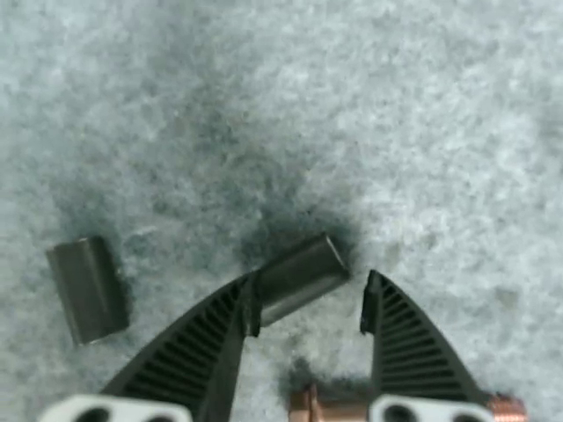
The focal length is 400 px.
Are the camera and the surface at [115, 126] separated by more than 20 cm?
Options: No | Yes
No

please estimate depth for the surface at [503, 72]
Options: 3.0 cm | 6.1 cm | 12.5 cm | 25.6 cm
12.5 cm

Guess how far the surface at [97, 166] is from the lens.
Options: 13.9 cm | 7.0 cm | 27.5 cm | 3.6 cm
13.9 cm

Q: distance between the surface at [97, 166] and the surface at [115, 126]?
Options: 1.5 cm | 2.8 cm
1.5 cm

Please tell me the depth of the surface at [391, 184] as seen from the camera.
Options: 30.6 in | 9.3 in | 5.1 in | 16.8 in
5.1 in

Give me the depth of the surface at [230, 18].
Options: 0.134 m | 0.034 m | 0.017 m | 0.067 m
0.134 m

